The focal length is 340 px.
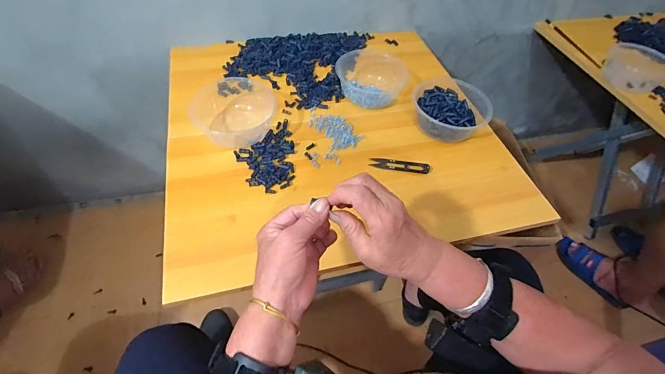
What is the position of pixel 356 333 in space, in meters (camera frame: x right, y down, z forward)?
(0.058, 0.361, 0.842)

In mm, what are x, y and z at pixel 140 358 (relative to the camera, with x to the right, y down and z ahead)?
(-243, 217, 433)

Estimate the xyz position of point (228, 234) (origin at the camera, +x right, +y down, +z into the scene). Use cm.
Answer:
(-14.4, 6.6, 47.5)

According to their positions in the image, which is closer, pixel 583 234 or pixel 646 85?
pixel 646 85

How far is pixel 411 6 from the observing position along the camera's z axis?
783 millimetres

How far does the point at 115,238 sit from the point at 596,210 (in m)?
1.372

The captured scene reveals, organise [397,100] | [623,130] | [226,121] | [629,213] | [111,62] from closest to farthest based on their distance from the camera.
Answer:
[226,121] → [397,100] → [111,62] → [623,130] → [629,213]

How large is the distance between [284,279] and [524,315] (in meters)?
0.222

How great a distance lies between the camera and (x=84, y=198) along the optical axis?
3.319 feet

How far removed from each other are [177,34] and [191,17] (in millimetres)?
53

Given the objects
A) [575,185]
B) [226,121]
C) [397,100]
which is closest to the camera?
[226,121]

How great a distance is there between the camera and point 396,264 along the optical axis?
314 millimetres

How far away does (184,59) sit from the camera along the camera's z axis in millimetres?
706

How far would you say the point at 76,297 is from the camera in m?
0.862

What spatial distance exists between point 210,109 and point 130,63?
29.5 centimetres

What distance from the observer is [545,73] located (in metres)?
1.015

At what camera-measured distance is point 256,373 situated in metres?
0.269

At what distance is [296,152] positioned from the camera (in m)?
0.576

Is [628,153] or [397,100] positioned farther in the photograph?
[628,153]

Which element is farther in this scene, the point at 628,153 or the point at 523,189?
the point at 628,153

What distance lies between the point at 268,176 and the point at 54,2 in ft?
1.760

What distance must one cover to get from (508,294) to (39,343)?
1.010 m

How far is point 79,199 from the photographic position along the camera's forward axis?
1.011 meters
